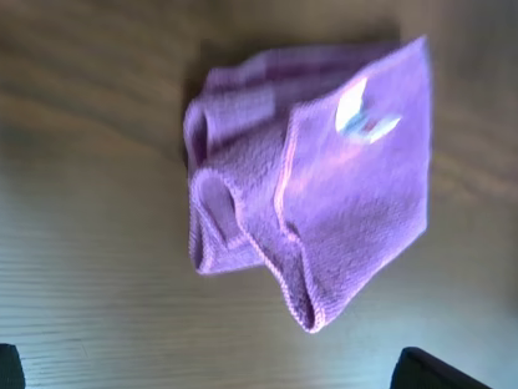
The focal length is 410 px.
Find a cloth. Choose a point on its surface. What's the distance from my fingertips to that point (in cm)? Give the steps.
Where the fingertips would meet: pixel (198, 367), depth ≈ 9.5 cm
Cloth: pixel (309, 167), depth ≈ 21.2 cm
Forward = object depth - fingertip depth = 21.2 - 9.5 = 11.7 cm
Right of the fingertips ≈ 5.7 cm
Down from the fingertips ≈ -6.3 cm
Total distance = √(forward² + right² + down²) = √(11.7² + 5.7² + (-6.3)²) = 14.5 cm
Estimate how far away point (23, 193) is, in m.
0.183
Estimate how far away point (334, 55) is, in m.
0.236
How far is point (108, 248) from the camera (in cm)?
20.7
